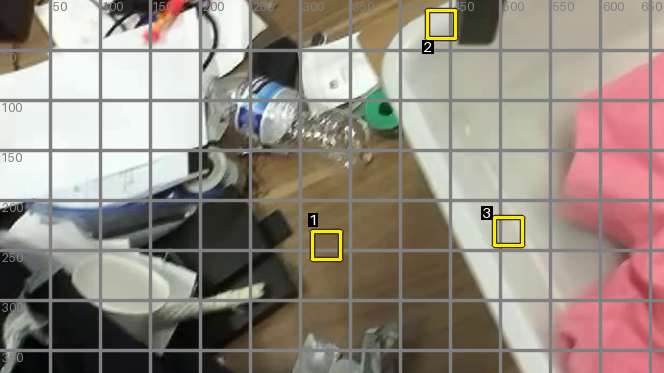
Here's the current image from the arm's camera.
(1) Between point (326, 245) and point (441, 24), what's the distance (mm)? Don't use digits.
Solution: Four hundred twelve millimetres.
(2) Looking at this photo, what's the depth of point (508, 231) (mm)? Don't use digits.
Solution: Four hundred sixty-eight millimetres.
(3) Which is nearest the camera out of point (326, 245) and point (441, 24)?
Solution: Point (441, 24).
